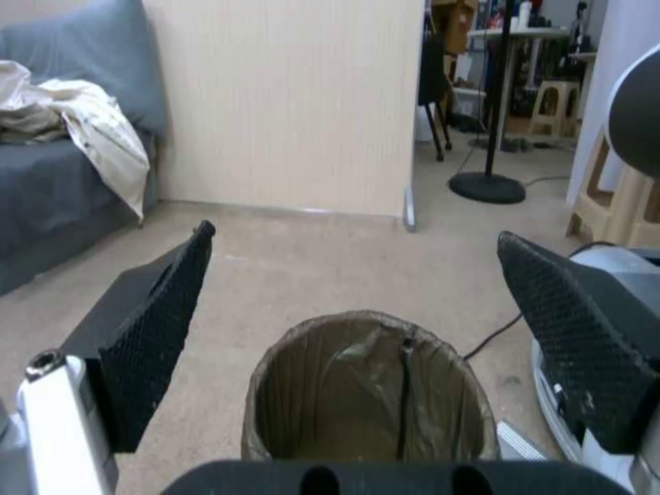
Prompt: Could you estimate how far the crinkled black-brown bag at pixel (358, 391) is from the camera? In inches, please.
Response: I'd estimate 18.2 in.

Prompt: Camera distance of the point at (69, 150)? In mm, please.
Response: Looks like 1073 mm.

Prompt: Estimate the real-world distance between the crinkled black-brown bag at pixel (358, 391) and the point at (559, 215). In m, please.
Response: Just about 1.482 m.

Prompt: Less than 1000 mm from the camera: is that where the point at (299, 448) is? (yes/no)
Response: yes

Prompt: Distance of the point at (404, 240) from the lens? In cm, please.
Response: 128.1 cm or so.

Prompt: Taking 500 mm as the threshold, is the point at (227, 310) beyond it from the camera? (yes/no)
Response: yes

